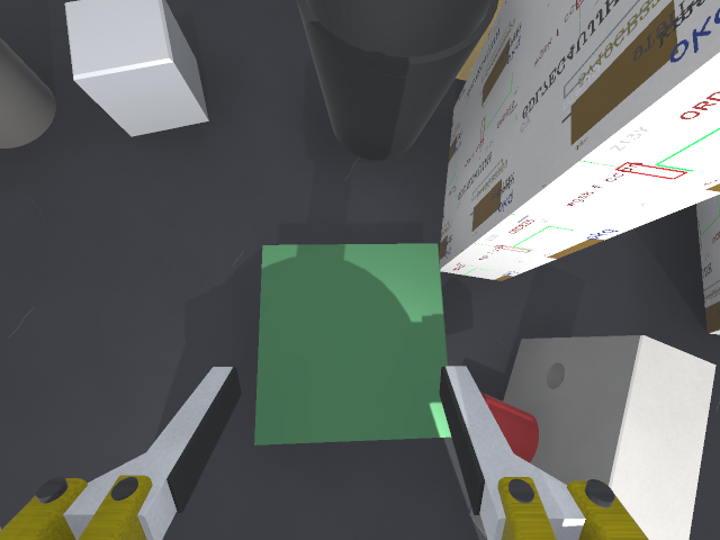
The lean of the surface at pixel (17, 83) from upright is 6°.
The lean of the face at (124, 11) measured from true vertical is 90°.
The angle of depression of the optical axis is 77°.
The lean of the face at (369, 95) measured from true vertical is 8°.
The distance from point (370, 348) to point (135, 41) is 183 millimeters.
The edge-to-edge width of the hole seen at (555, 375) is 12 millimeters.
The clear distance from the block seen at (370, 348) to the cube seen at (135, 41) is 102 millimeters.
